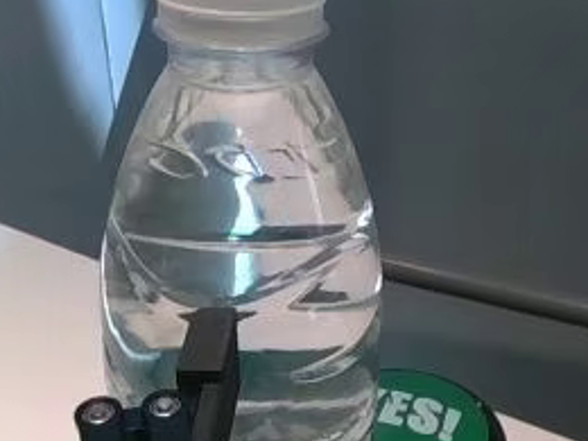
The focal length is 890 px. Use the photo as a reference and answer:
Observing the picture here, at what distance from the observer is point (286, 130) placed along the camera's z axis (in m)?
0.167

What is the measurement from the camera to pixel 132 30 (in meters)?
0.749

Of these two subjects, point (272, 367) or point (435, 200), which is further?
point (435, 200)

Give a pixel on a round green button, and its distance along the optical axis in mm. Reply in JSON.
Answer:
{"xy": [430, 433], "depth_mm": 316}

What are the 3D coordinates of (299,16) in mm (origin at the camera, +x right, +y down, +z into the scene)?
(1, -35, 154)

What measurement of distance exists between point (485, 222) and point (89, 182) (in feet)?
1.348

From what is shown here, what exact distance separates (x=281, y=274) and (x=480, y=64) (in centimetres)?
71.5

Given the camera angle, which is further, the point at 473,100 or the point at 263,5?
the point at 473,100

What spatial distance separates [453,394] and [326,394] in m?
0.159

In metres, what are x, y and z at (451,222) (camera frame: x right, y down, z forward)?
(0.168, 0.002, 0.939)

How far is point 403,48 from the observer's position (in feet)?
2.864

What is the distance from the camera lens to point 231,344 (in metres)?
0.161

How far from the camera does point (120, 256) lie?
182 mm

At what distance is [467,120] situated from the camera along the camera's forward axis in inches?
34.55

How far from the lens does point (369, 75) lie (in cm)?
90.0

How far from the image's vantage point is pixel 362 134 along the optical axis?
93.4cm

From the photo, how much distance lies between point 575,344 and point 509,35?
340 millimetres

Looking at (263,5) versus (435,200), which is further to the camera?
(435,200)
